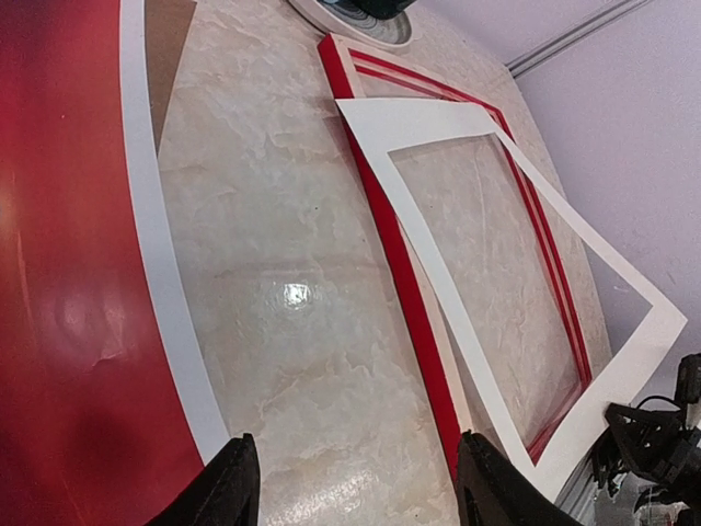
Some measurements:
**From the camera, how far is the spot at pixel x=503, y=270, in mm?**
Looks like 392mm.

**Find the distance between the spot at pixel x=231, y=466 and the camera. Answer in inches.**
Depth: 3.0in.

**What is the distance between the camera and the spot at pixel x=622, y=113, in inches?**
24.3in.

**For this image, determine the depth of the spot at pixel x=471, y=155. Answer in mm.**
It's 430mm away.

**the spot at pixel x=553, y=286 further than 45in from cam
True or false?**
False

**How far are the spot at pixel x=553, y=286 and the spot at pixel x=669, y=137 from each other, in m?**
It's about 0.450m.

